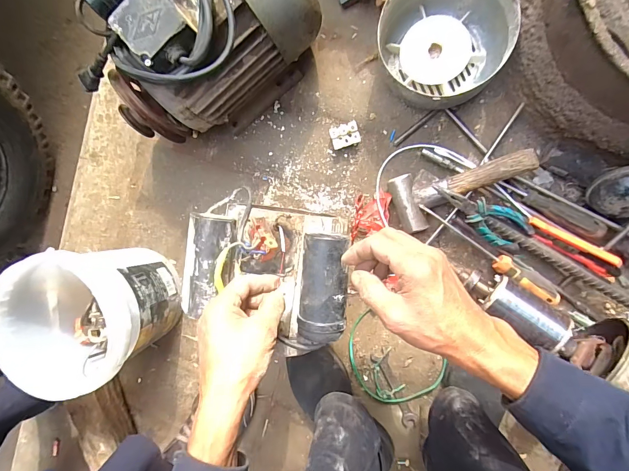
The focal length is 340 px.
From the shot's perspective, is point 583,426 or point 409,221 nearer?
point 583,426

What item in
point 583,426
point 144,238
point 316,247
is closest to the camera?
point 583,426

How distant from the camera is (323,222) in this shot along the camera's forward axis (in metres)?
0.426

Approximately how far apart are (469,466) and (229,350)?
282 mm

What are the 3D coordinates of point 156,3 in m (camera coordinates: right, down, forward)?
(-0.178, -0.262, 0.378)

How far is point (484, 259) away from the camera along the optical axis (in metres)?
0.548

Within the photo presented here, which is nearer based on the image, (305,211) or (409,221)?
(409,221)

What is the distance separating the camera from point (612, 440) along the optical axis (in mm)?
236

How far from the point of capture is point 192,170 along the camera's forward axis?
60.6 cm

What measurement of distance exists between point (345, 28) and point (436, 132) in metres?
0.225

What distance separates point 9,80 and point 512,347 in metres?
0.989

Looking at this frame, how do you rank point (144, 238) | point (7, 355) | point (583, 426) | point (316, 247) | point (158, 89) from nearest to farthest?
point (583, 426) → point (316, 247) → point (158, 89) → point (7, 355) → point (144, 238)

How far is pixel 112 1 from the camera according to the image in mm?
389

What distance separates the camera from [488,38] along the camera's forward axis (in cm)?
50.3

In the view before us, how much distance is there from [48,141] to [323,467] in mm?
948

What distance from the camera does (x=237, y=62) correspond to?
438 mm

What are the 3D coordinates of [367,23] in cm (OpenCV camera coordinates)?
(8.5, -34.3, 54.3)

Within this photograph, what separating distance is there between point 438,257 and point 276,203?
1.159ft

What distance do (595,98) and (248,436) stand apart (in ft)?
2.533

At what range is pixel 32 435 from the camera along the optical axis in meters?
0.754

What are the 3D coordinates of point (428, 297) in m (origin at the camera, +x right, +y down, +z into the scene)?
(0.094, 0.051, 0.275)

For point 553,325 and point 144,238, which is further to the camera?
point 144,238

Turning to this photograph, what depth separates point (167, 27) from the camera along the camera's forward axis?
380 mm
